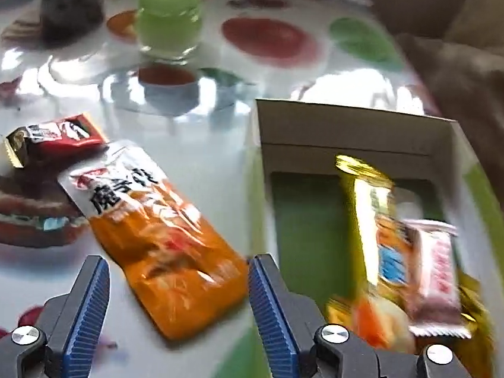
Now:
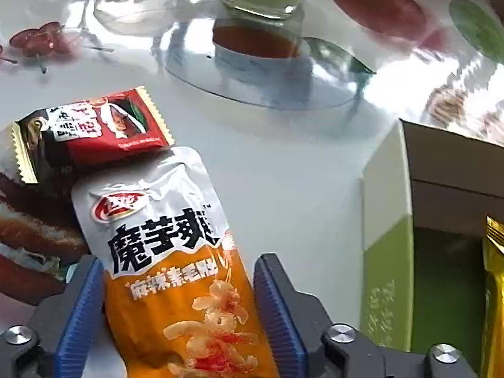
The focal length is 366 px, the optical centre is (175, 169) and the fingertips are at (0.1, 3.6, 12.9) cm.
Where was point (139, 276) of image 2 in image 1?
[115, 209]
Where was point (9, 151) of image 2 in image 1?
[0, 157]
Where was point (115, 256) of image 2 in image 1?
[97, 204]
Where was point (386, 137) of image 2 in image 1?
[247, 114]
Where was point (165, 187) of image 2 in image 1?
[118, 161]
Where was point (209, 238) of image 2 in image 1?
[153, 181]
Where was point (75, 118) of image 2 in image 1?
[45, 130]
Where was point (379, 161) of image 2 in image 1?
[247, 131]
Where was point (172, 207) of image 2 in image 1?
[126, 170]
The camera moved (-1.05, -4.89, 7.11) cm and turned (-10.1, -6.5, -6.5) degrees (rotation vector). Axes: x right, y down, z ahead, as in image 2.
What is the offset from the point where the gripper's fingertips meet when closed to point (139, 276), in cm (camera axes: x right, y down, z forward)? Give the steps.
Match in image 1: (115, 209)
Lens distortion: small
Without the rotation = (115, 209) rotated by (10.1, 6.5, 6.5) degrees = (157, 140)
Shift in y = 140 - 276 = -136 px
Pixels from centre = 140 - 169 = -29 px
Depth = (focal length * move down - pixels from centre * move ahead) / shift = (366 * (-4.89) - (-29) * 7.11) / (-136) = (-1789.74 - (-206.19)) / (-136) = -1583.55 / (-136) = 11.6 cm
Right of the camera = (x - centre x) * depth / focal length = (139 - 175) * 11.6 / 366 = -1.1 cm
Down from the camera = (y - centre y) * depth / focal length = (276 - 169) * 11.6 / 366 = 3.4 cm
Offset = (right, down, depth) - fingertips = (-1.1, 3.4, 11.6) - (0.1, 3.6, 12.9) = (-1.2, -0.2, -1.3) cm
Would the fingertips close on that exact spot? yes
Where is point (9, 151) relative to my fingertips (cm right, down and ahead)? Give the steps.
Match in image 1: (0, 157)
Lens distortion: large, but it mostly cancels out here
Without the rotation = (0, 157) rotated by (10.1, 6.5, 6.5) degrees = (51, 76)
Shift in y = 76 - 151 = -75 px
Pixels from centre = 76 - 169 = -93 px
Depth = (focal length * move down - pixels from centre * move ahead) / shift = (366 * (-4.89) - (-93) * 7.11) / (-75) = (-1789.74 - (-661.23)) / (-75) = -1128.51 / (-75) = 15.0 cm
Right of the camera: about -7.4 cm
Down from the camera: about -0.8 cm
Offset = (right, down, depth) - fingertips = (-7.4, -0.8, 15.0) - (0.1, 3.6, 12.9) = (-7.5, -4.4, 2.1) cm
Would the fingertips close on that exact spot? no
